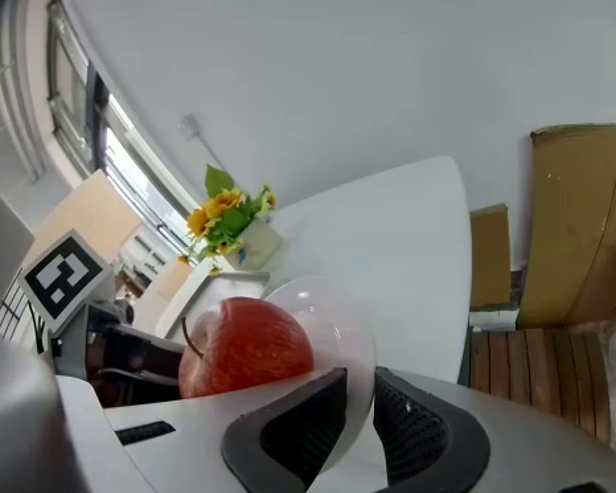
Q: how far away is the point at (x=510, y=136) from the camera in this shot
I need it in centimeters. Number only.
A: 31.8
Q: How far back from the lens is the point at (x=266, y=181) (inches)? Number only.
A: 32.8
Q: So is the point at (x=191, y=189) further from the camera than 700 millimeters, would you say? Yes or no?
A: yes
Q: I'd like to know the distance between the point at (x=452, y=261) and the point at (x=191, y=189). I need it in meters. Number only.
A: 1.266
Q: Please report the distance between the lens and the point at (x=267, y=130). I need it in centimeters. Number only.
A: 66.7
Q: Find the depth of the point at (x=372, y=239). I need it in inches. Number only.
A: 10.1
